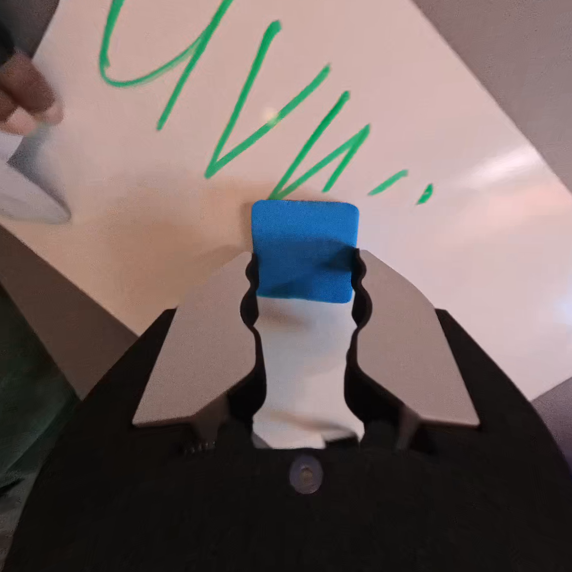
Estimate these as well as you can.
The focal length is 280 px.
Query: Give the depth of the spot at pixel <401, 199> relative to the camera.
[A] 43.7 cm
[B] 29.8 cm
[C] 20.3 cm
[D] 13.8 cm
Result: D
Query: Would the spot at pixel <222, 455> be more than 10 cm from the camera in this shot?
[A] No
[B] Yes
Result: A
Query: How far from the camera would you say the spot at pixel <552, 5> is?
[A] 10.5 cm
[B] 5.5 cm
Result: A
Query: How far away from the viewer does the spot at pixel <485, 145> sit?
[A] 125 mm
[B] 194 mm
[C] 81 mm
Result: A
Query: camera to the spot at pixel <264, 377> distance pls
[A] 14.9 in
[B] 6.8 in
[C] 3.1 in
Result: C
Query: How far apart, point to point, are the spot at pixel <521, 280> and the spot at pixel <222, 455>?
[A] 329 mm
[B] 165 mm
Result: B
